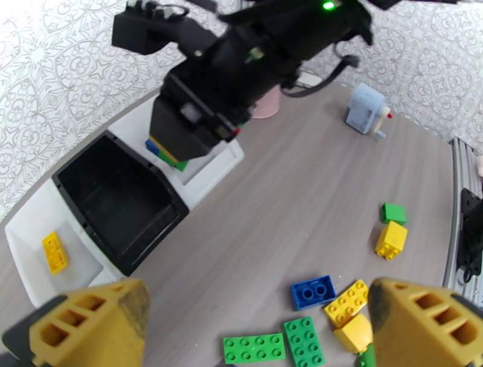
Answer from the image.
Which way must you shift to be aligned with the blue lego seen at (314, 292): left or right?
Right.

Sideways distance, fingertips to the yellow brick seen at (389, 246)?
18.0 cm right.

How distant is the green lego seen at (302, 338) from the gripper fingertips?
About 19.4 cm.

What distance along the pointing axis separates the jaws from the black bin seen at (126, 205)?
About 22.5 cm.

